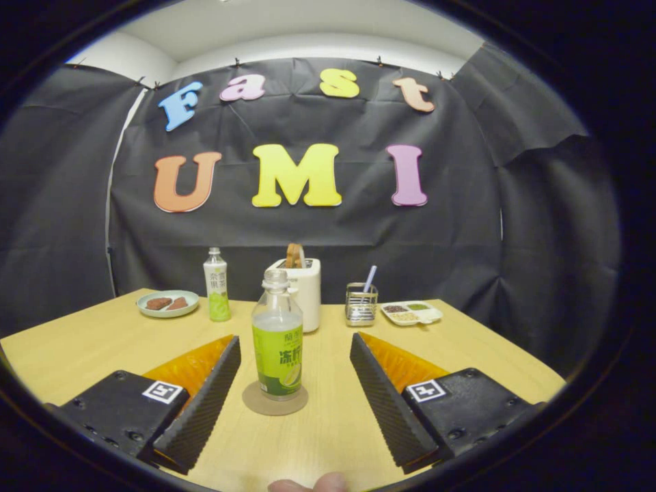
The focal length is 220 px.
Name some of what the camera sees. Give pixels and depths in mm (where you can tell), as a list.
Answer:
- glossy white toaster [301, 290]: 450 mm
- wire metal holder [361, 304]
- table [93, 342]

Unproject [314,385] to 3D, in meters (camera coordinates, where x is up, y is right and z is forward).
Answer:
(-0.246, -0.011, 0.275)

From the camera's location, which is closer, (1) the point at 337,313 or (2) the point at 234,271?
(1) the point at 337,313

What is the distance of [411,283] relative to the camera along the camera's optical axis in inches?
31.12

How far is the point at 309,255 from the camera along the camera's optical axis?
774mm

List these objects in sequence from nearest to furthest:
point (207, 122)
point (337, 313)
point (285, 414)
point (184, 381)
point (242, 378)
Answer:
point (184, 381), point (285, 414), point (242, 378), point (337, 313), point (207, 122)

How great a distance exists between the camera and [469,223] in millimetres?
753

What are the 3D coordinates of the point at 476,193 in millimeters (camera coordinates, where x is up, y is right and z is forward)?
(250, 638, 742)

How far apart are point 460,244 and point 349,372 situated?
0.72 m

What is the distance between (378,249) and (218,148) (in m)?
0.79

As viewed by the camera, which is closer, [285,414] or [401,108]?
[285,414]

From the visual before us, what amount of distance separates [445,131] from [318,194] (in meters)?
0.69

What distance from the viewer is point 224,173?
74.3cm

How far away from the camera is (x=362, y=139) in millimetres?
775

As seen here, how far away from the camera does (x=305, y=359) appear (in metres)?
0.35

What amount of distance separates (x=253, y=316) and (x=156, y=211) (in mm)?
816

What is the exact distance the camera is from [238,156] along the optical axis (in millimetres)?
750

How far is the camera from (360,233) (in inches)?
31.01
